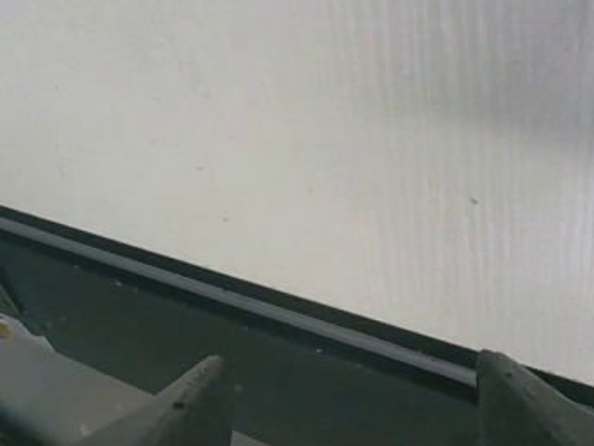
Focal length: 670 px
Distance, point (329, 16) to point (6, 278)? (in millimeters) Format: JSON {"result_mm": 400}
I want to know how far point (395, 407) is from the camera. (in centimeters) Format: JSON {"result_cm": 34.8}
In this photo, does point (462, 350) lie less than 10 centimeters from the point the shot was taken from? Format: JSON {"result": false}
